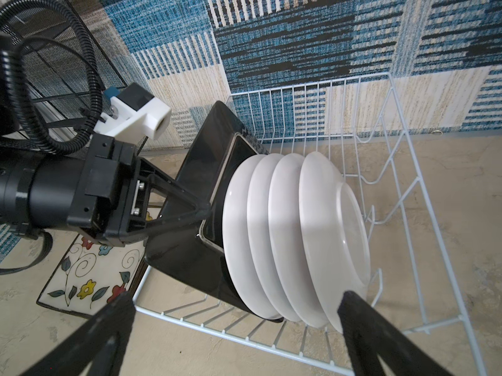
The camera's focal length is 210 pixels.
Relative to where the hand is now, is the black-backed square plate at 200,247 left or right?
left
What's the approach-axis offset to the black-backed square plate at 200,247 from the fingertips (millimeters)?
100
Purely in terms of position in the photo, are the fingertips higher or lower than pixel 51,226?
lower
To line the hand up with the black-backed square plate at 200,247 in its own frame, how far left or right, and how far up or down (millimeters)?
left: 38 and down: 56
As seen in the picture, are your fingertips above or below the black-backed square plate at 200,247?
below
